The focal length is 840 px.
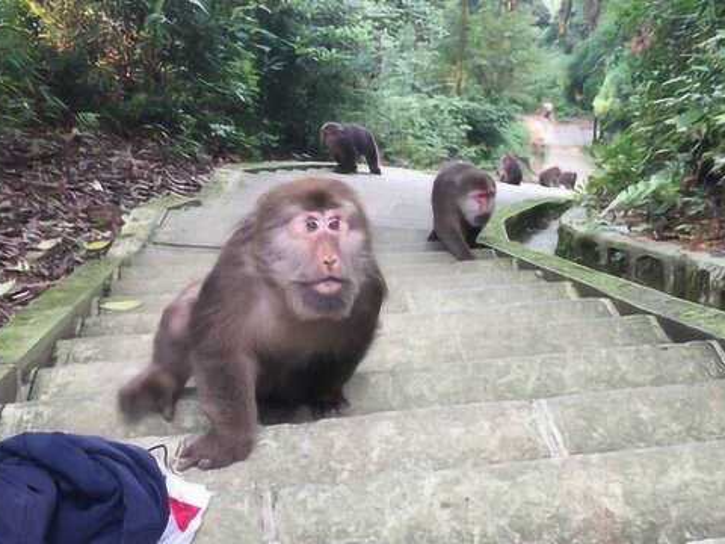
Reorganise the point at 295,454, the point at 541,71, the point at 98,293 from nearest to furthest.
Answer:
the point at 295,454, the point at 98,293, the point at 541,71

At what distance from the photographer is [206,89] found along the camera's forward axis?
414 inches

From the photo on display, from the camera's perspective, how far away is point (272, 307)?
8.41 ft

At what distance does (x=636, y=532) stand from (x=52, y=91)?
8.34 m

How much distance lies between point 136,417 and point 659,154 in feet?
13.7

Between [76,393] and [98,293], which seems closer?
[76,393]

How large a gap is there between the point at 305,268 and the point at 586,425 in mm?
903

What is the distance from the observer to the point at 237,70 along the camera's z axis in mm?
10831

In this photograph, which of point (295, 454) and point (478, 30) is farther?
point (478, 30)

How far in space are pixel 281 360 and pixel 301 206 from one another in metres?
0.52

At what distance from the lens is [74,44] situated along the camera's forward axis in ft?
29.7

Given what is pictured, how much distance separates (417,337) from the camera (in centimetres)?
350

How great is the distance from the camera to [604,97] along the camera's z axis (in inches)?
754

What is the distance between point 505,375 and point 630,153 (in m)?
3.85

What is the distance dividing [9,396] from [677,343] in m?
2.42

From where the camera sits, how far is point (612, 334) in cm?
342

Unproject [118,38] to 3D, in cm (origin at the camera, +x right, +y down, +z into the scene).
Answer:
(-273, -262, 955)

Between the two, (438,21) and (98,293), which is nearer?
(98,293)

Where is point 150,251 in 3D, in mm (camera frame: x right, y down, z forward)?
(-1567, -151, 6285)

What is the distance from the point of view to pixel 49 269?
498 centimetres

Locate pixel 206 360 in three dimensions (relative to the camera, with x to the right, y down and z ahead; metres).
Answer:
(-0.45, 0.25, 2.44)

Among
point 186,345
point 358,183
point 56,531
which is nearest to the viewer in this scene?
point 56,531

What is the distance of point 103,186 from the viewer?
7227 mm
